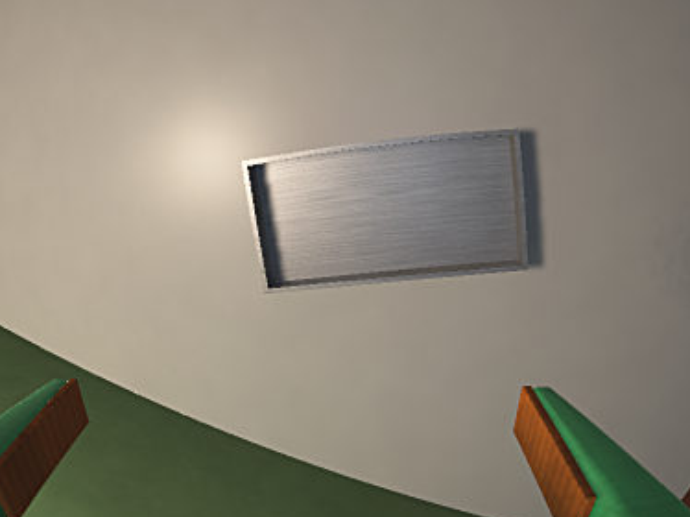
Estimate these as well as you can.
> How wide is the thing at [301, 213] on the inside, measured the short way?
4.4 in
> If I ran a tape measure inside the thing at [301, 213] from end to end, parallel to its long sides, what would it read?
8.9 in
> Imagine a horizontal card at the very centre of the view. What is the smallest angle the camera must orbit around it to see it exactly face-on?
15 degrees
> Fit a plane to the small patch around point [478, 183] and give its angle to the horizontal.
0 degrees
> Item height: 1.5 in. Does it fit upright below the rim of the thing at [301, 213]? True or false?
false
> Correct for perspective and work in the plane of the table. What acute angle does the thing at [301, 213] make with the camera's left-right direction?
8 degrees
